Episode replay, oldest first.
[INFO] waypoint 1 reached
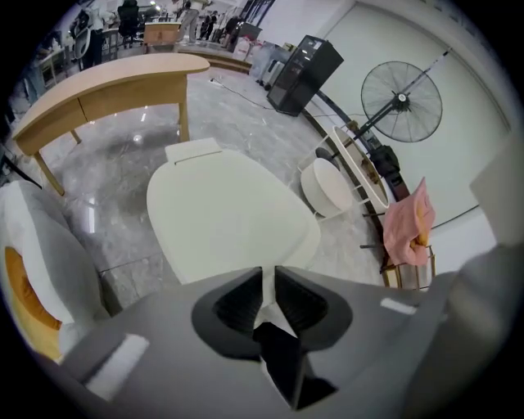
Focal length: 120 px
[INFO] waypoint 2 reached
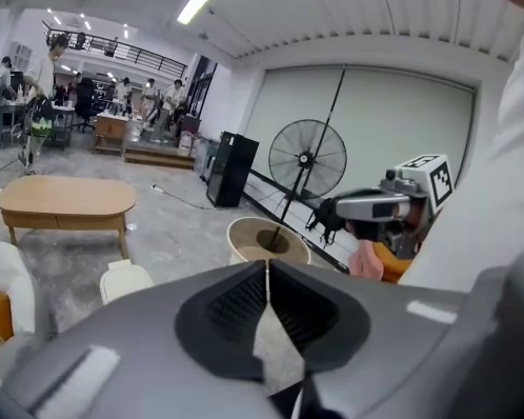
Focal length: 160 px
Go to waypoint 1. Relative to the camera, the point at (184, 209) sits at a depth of 131 millimeters.
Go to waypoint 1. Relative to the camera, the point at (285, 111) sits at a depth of 1413 millimeters.
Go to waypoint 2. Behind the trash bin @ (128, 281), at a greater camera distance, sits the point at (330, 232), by 1299 millimeters.
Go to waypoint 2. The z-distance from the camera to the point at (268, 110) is 2665 millimeters.
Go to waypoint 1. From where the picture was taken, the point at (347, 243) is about 962 millimeters away.
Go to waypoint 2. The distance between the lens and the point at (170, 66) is 5221 millimeters.
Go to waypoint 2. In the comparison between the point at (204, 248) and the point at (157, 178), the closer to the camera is the point at (204, 248).
